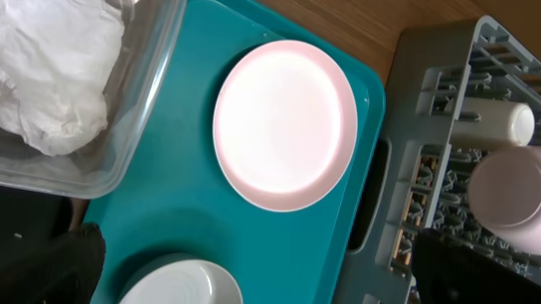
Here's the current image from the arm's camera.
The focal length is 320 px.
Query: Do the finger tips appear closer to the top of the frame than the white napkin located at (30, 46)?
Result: No.
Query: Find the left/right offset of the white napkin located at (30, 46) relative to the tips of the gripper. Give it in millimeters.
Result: My estimate is 165 mm to the left.
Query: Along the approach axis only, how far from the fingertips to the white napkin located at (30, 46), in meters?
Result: 0.161 m ahead.
